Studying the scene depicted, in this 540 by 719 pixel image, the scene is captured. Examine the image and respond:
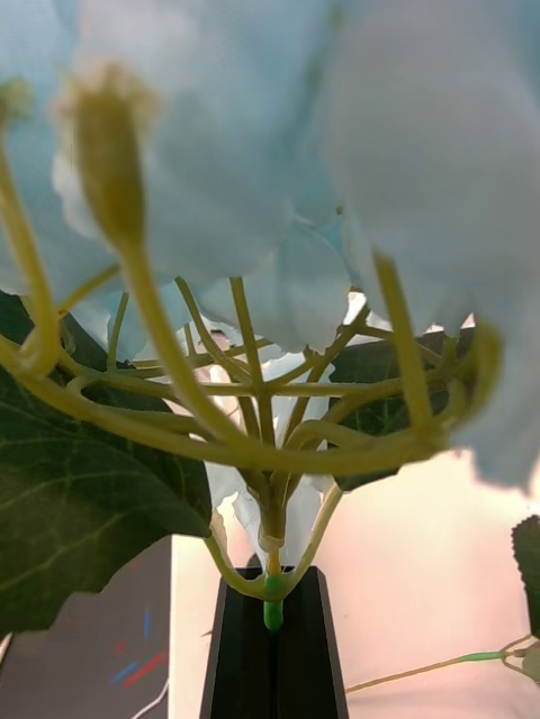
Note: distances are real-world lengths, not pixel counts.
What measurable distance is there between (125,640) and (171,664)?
1.632 meters

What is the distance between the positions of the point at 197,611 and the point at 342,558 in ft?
0.700

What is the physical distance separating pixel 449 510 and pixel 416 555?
0.174ft

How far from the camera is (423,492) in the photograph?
0.454 m

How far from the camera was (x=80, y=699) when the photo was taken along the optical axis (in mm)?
1758

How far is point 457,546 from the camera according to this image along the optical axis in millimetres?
389

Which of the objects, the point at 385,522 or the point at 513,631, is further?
the point at 385,522

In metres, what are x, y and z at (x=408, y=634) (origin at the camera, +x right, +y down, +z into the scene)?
(0.120, 0.227, 0.362)

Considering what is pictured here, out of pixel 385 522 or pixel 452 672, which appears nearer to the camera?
pixel 452 672

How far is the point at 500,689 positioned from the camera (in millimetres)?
298

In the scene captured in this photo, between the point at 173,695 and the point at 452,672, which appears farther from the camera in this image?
the point at 173,695

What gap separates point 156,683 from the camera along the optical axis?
155.5 cm

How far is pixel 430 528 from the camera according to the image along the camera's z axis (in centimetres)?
41.9

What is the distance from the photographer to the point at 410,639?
1.176 feet

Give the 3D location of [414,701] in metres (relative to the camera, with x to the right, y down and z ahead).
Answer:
(0.112, 0.254, 0.325)

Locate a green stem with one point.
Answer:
(272, 611)

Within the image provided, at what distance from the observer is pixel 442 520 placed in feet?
1.367
